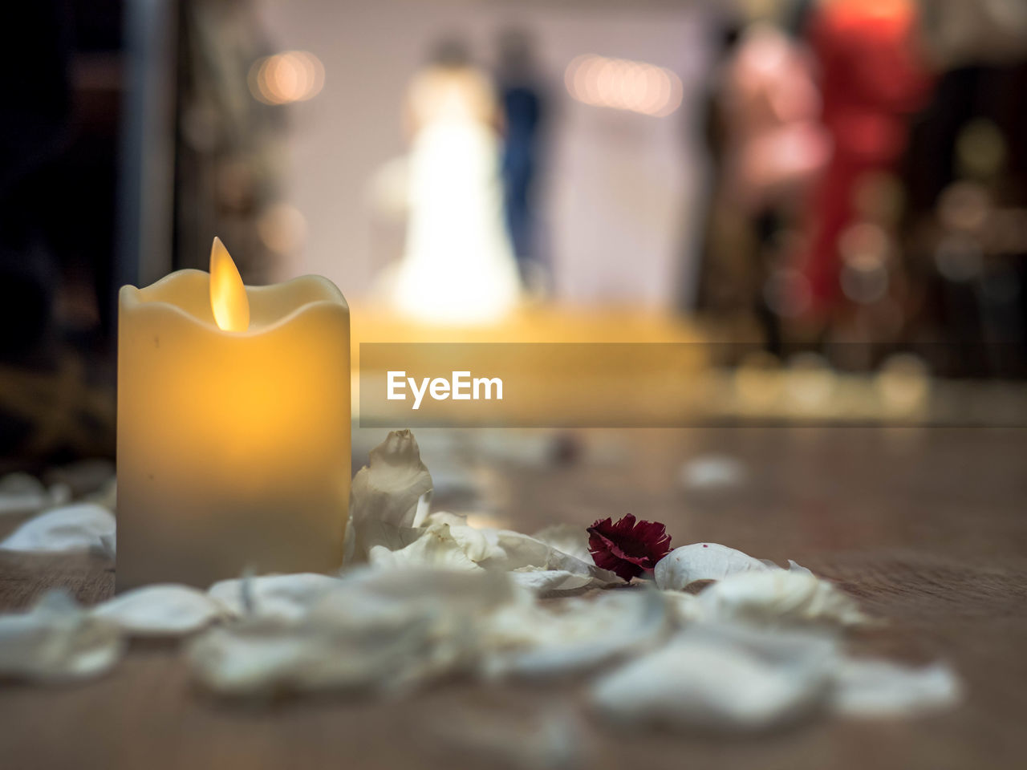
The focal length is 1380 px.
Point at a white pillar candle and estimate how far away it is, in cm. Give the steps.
Location: (230, 427)
Edges: (221, 578), (227, 252)
Apparent size = √((227 - 221)² + (578 - 252)²) = 326 px
Physical size ≈ 10.4 cm
Depth = focal length · physical size / apparent size = 1380 · 10.4 / 326 = 44.0 cm
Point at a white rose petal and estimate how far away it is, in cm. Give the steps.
Location: (161, 611)
Edges: (91, 611), (225, 609)
Apparent size = √((225 - 91)² + (611 - 609)²) = 134 px
Physical size ≈ 3.9 cm
Depth = focal length · physical size / apparent size = 1380 · 3.9 / 134 = 40.2 cm
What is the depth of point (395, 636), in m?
0.370
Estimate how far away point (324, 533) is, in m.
0.451
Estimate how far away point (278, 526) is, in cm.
44.2
